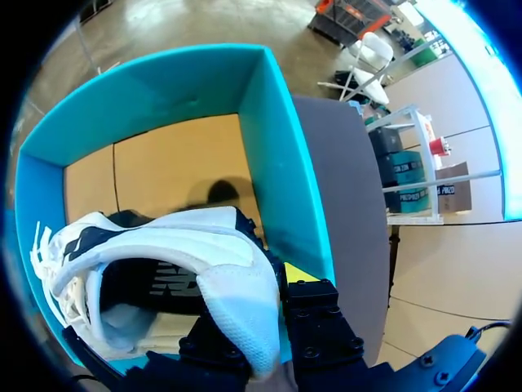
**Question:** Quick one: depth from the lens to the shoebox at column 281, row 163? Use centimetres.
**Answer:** Roughly 15.4 cm

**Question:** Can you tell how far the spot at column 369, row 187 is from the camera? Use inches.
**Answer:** Roughly 13.7 in

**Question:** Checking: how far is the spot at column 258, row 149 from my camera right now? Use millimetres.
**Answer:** Roughly 199 mm

